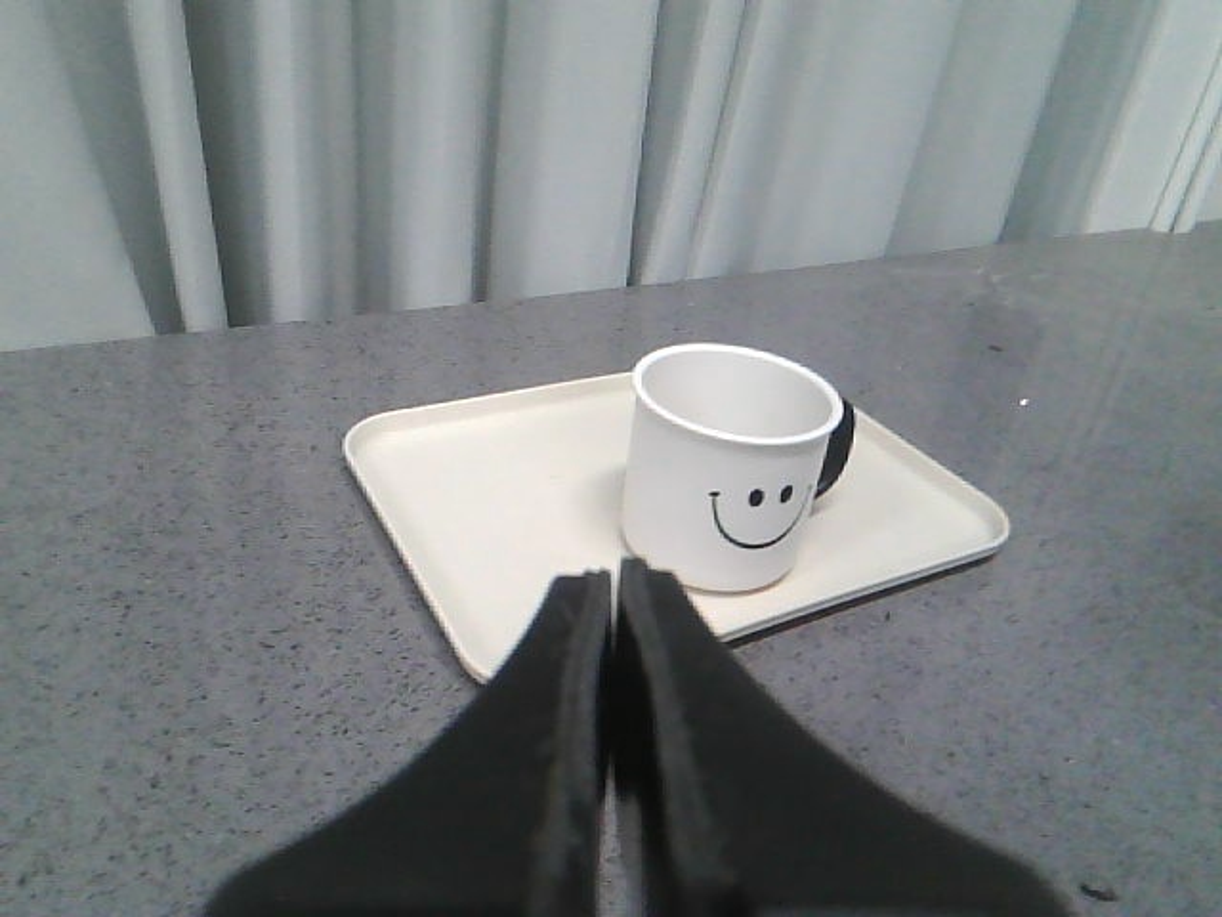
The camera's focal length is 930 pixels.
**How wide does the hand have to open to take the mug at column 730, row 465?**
8.5 centimetres

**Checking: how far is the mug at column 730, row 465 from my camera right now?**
38.1 centimetres

